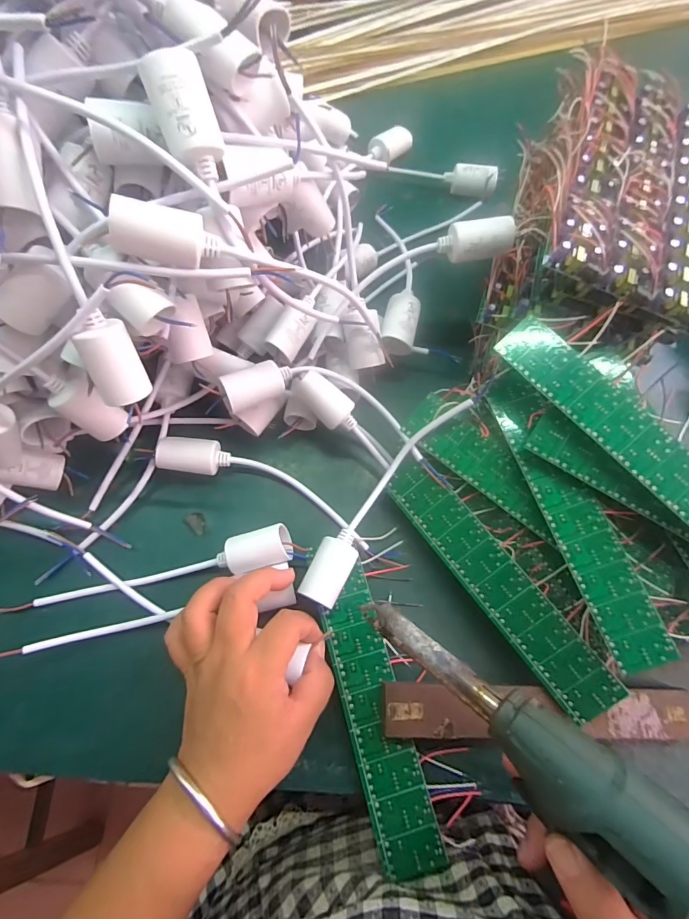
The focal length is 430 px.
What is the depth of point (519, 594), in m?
0.299
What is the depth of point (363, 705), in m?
0.285
